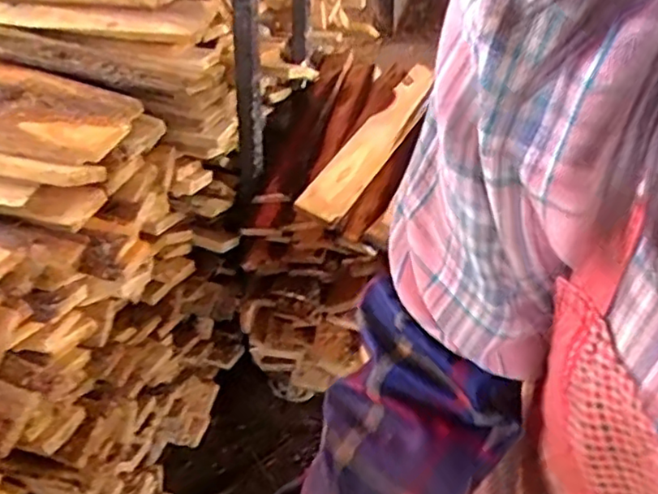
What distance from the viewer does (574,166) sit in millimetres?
232

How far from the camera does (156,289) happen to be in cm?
106.4

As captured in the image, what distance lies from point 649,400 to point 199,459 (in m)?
1.402

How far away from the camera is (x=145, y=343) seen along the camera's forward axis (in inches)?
45.43

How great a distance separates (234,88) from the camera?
3.561 ft

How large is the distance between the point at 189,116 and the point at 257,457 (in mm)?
856

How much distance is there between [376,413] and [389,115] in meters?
0.912

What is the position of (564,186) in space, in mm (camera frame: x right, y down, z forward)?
(90, -23, 240)

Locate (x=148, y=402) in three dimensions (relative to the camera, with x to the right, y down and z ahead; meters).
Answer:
(-0.323, 0.279, 1.172)

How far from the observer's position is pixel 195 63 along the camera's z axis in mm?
1042

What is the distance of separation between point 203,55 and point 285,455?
0.935 m

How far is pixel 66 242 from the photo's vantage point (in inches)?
33.57

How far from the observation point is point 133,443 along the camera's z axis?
1142mm

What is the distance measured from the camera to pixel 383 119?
1216mm

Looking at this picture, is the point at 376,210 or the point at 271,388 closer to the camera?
the point at 376,210

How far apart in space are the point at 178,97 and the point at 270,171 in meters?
0.236

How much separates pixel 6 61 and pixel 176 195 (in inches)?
13.26

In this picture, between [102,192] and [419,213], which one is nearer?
[419,213]

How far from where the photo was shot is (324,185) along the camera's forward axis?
1.061m

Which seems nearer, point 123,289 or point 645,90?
point 645,90

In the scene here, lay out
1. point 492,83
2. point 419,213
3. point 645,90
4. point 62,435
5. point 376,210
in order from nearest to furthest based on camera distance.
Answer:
point 645,90 < point 492,83 < point 419,213 < point 62,435 < point 376,210

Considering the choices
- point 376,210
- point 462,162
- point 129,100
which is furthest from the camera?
point 376,210

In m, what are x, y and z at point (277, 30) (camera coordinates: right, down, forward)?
(-0.105, -0.446, 1.329)
